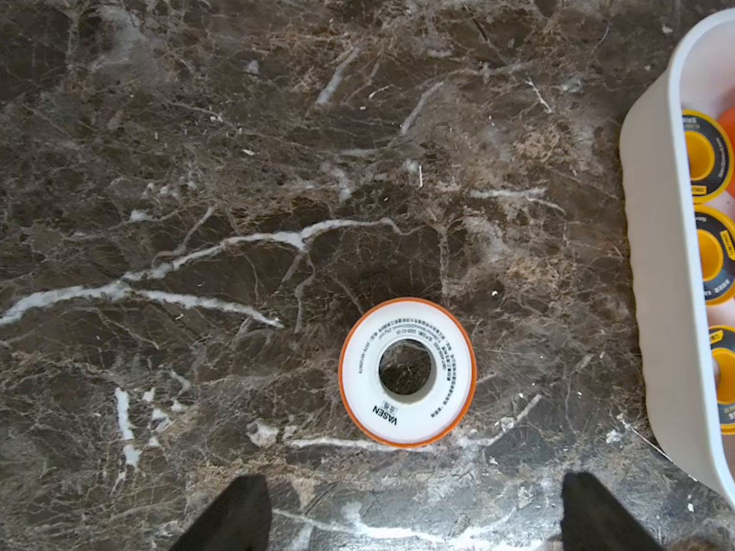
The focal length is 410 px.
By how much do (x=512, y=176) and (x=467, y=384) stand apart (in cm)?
12.2

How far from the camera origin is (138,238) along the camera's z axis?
0.815 feet

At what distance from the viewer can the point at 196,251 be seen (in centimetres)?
24.7

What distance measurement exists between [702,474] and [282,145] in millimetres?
272

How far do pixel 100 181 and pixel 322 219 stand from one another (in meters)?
0.127

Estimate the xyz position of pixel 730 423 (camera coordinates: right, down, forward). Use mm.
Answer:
(202, 77, 211)

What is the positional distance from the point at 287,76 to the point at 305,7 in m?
0.045

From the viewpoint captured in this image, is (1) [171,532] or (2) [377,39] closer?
(1) [171,532]

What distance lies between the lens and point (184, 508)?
0.236 m

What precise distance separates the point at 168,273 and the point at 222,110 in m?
0.095

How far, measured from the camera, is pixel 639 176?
0.216m

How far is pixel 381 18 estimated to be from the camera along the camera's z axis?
0.258 metres

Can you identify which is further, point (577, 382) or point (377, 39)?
point (377, 39)

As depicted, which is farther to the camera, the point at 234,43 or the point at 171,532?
the point at 234,43

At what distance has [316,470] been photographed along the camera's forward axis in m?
0.236

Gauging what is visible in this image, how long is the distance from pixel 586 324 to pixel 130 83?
30.4cm

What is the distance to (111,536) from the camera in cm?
23.5

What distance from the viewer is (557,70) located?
0.830 feet

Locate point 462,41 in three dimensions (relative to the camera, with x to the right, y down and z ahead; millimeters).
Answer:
(62, -141, 256)

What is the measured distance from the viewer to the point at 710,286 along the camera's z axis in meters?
0.219

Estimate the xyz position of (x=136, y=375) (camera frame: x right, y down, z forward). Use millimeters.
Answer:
(-124, 50, 242)
